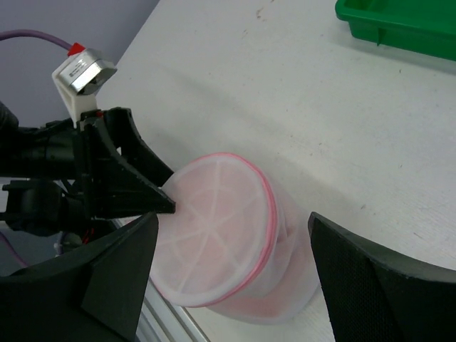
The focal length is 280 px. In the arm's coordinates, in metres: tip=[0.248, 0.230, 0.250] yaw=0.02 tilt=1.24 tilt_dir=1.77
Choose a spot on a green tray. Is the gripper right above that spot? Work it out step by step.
Green tray: pixel (414, 25)
Where the gripper would land: (321, 243)
Offset right in the image ~ 0.138 m
Offset up in the image ~ 0.229 m
Image right, in the arm's axes = (cos(yaw), sin(yaw)) = (cos(0.02), sin(0.02)) = (1.000, 0.020)
Image up, in the arm's axes = (-sin(yaw), cos(yaw)) = (-0.020, 1.000)
Move = offset right * image right + offset up * image up = 0.138 * (1.000, 0.020) + 0.229 * (-0.020, 1.000) = (0.133, 0.232) m
Target = tip + move = (0.248, 0.230) + (0.133, 0.232) = (0.381, 0.462) m
Distance to move = sqrt(0.133**2 + 0.232**2) = 0.267 m
Lined up (within 0.02 m)? 0.267 >= 0.02, so no
